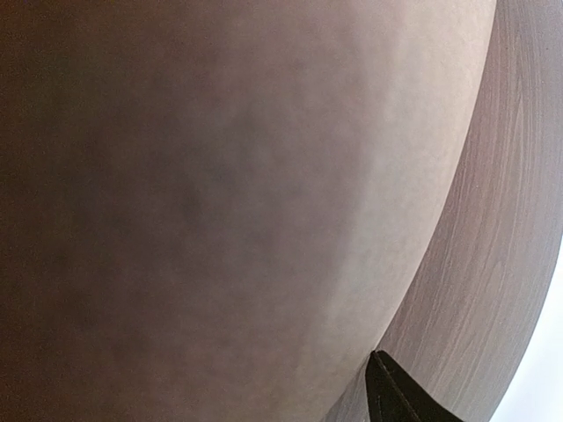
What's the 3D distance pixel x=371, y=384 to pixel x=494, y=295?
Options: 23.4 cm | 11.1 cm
23.4 cm
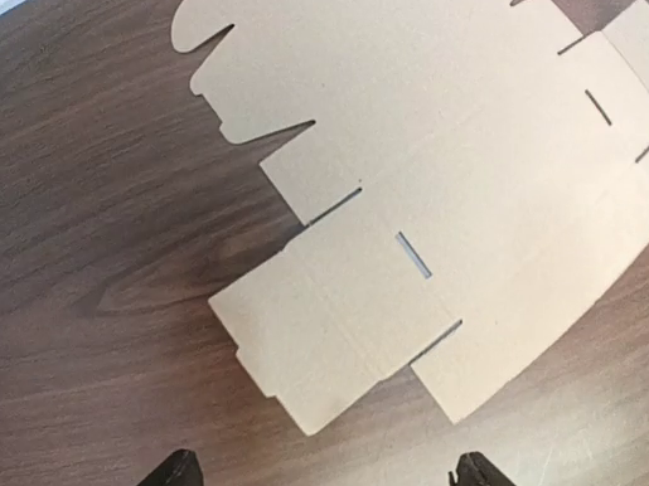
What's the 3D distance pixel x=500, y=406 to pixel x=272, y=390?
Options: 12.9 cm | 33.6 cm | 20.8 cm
12.9 cm
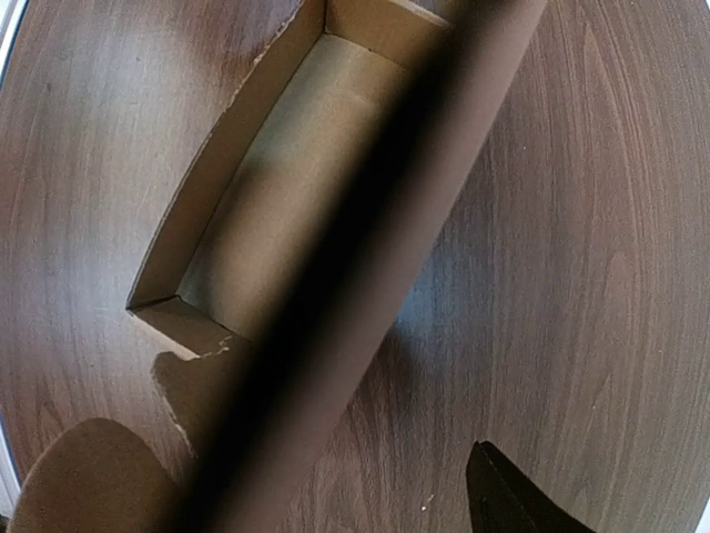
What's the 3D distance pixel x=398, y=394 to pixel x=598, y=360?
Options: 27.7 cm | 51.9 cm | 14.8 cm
14.8 cm
